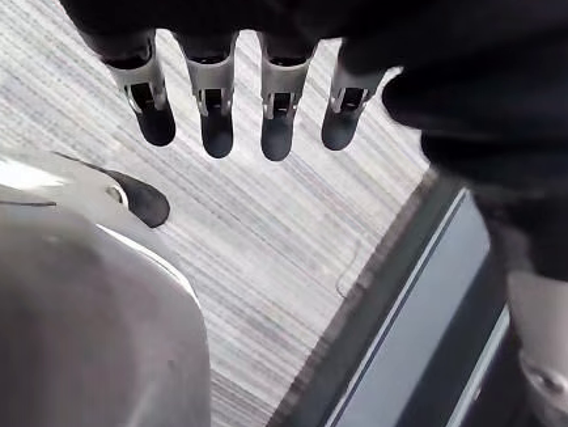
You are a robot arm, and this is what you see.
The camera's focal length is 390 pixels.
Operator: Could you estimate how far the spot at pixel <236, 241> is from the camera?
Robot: around 63.1cm
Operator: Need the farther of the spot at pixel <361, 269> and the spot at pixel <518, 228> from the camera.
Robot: the spot at pixel <361, 269>
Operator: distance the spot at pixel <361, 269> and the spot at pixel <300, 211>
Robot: around 16.4cm
